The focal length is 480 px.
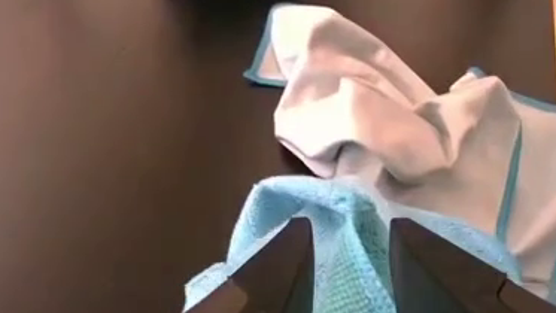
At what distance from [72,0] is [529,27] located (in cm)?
40.0

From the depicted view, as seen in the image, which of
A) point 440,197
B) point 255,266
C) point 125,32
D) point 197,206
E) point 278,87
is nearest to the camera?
point 255,266

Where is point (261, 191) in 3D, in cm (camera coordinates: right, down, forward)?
(-0.8, 1.7, 23.7)

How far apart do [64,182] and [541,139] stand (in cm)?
34.2

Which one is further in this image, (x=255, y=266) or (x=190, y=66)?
(x=190, y=66)

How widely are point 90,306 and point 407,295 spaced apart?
0.915 ft

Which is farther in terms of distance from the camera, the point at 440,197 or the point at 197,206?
the point at 197,206

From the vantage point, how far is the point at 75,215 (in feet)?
1.145

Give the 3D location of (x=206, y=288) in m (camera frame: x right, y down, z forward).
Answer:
(-0.026, 0.048, 0.178)

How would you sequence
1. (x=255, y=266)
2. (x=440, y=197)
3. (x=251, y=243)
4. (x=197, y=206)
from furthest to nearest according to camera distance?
(x=197, y=206) → (x=440, y=197) → (x=251, y=243) → (x=255, y=266)

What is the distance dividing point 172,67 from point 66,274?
17.6 cm

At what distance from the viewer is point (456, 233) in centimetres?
19.7

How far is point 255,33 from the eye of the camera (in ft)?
1.339

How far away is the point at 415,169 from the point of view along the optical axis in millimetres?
278

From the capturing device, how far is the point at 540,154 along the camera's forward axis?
0.315m

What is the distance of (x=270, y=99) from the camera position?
37.6 cm

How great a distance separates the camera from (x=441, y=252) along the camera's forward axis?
0.083m

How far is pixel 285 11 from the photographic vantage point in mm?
390

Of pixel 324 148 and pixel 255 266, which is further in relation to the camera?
pixel 324 148

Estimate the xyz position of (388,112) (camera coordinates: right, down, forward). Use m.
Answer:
(0.065, -0.026, 0.279)

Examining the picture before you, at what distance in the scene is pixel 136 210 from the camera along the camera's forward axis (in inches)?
13.60

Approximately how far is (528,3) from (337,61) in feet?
0.589

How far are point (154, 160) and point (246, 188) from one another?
2.93 inches
